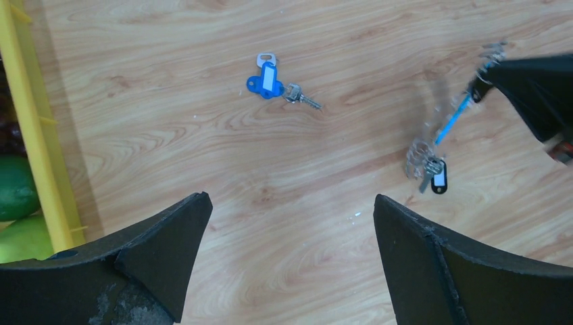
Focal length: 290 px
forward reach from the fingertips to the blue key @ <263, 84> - 23.1 cm
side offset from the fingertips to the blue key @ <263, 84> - left by 3.5 cm
